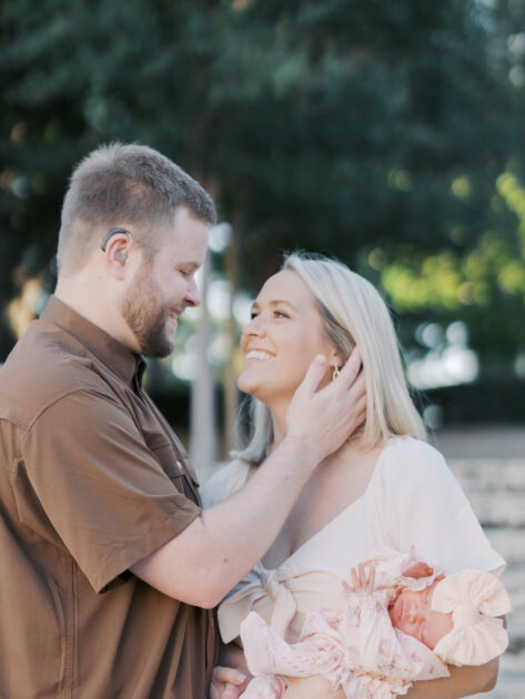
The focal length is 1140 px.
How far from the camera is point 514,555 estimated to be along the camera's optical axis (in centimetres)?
559

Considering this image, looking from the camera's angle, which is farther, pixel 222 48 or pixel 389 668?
pixel 222 48

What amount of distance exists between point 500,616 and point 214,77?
9.36 m

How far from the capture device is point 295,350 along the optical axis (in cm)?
266

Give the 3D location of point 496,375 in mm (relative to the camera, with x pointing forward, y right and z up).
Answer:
(27092, 5540, -622)

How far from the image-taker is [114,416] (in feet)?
6.96

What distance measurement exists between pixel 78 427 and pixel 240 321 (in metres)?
19.8

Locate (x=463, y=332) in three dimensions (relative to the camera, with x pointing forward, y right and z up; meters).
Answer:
(31.32, 5.49, 0.46)

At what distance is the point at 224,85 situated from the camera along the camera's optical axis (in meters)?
10.8

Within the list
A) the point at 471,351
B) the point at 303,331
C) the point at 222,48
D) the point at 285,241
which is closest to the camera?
the point at 303,331

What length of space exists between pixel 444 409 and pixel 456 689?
2424 cm

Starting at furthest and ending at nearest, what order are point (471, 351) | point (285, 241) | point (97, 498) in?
point (471, 351) > point (285, 241) > point (97, 498)

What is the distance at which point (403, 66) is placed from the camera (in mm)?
12282

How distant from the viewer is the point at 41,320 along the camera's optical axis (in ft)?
7.67

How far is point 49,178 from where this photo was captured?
14.0m

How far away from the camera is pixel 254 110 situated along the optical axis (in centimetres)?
1215

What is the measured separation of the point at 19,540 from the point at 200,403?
10.6 metres

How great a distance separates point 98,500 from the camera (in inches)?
80.5

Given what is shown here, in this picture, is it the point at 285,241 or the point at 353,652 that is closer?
the point at 353,652

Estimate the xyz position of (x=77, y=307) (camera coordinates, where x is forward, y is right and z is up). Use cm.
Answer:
(233, -38, 8)

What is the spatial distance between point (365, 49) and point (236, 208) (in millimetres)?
3479

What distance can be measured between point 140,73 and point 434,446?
8.81 meters

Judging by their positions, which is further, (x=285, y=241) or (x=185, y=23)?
(x=285, y=241)
